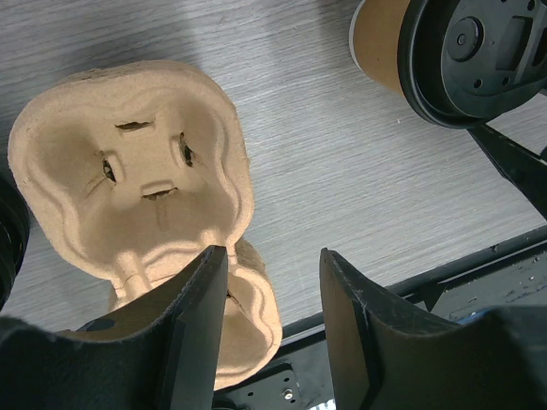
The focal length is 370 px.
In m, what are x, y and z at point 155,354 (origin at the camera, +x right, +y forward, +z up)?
(-0.020, 0.061, -0.025)

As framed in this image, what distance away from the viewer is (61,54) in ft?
0.698

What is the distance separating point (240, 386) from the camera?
0.379 metres

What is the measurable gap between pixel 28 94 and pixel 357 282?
0.722 ft

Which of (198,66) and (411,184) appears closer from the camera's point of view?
(198,66)

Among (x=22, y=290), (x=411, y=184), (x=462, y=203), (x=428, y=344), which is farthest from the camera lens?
(x=462, y=203)

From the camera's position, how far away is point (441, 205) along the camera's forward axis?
34.9 centimetres

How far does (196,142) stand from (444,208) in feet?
0.848

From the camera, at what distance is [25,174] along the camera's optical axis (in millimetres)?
163

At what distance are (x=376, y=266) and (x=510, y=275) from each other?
0.198m

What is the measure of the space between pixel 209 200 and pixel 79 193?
0.069m

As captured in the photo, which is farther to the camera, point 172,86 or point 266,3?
point 266,3

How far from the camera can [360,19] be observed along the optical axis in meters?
0.227

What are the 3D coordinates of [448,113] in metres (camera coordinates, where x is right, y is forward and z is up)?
(0.091, 0.189, 0.047)

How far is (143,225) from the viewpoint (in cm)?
21.4

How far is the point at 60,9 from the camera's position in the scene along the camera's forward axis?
203mm

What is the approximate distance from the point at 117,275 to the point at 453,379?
19.2cm

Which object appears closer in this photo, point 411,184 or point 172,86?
point 172,86

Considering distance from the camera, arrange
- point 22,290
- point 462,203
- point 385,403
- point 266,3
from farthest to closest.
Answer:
point 462,203 → point 22,290 → point 266,3 → point 385,403

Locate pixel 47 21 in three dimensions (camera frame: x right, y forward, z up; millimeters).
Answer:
(-124, 204, 101)

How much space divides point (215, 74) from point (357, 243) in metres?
0.195

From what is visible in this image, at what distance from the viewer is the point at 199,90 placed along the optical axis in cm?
16.7

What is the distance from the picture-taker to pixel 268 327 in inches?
9.80
